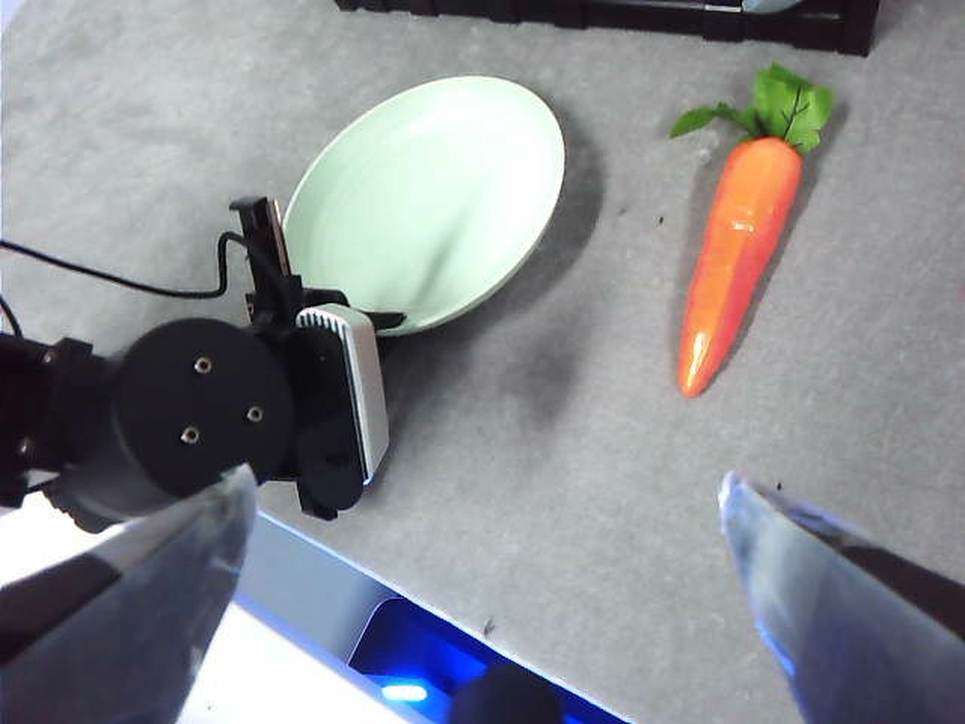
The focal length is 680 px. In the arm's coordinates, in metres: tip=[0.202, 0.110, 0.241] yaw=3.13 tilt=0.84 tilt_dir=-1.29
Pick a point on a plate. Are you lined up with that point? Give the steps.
Plate: pixel (436, 187)
Spot straight below the gripper: (633, 600)
Error right in the image: about -0.112 m
Error up in the image: about 0.271 m
Image right, in the arm's axes = (cos(yaw), sin(yaw)) = (cos(3.13), sin(3.13)) = (-1.000, 0.012)
Image up, in the arm's axes = (-sin(yaw), cos(yaw)) = (-0.012, -1.000)
Move = error right * image right + error up * image up = -0.112 * (-1.000, 0.012) + 0.271 * (-0.012, -1.000) = (0.109, -0.272) m
New position = tip + move = (0.202, 0.110) + (0.109, -0.272) = (0.311, -0.162) m
Length of the move = sqrt(0.109^2 + (-0.272)^2) = 0.293 m
Lined up (within 0.02 m)? 0.293 >= 0.02, so no
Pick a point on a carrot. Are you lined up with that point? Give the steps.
Carrot: pixel (739, 257)
Spot straight below the gripper: (633, 600)
Error right in the image: about 0.071 m
Error up in the image: about 0.162 m
Image right, in the arm's axes = (cos(yaw), sin(yaw)) = (cos(3.13), sin(3.13)) = (-1.000, 0.012)
Image up, in the arm's axes = (-sin(yaw), cos(yaw)) = (-0.012, -1.000)
Move = error right * image right + error up * image up = 0.071 * (-1.000, 0.012) + 0.162 * (-0.012, -1.000) = (-0.073, -0.161) m
New position = tip + move = (0.202, 0.110) + (-0.073, -0.161) = (0.129, -0.051) m
Length of the move = sqrt((-0.073)^2 + (-0.161)^2) = 0.177 m
Lined up (within 0.02 m)? 0.177 >= 0.02, so no
